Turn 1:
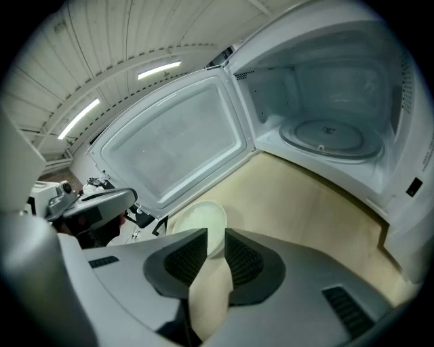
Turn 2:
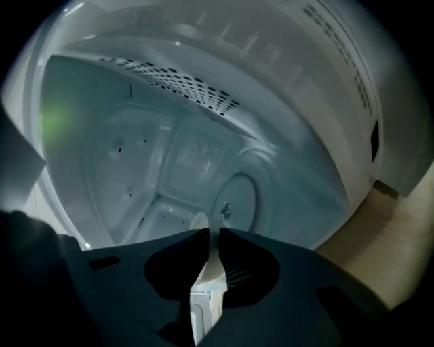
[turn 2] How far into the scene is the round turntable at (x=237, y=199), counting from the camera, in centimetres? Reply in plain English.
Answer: The depth is 19.5cm.
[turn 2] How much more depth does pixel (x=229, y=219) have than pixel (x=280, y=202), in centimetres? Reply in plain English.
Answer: Looks like 8.2cm.
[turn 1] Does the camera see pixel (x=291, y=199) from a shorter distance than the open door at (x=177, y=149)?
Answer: yes
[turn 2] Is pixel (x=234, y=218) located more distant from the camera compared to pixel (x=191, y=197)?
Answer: no
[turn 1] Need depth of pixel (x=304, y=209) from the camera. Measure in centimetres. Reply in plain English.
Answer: About 13.2cm.
